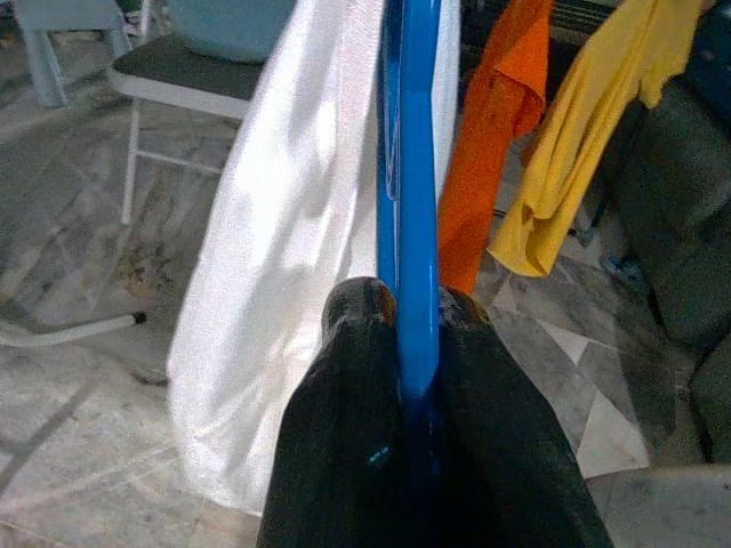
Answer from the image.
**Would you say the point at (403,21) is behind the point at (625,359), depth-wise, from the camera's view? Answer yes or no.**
No

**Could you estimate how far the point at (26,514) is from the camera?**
Roughly 74.1 centimeters

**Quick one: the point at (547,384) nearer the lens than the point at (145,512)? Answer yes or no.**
No

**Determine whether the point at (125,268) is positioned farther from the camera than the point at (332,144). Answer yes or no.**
Yes

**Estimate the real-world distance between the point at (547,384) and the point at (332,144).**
Roughly 105.5 centimeters

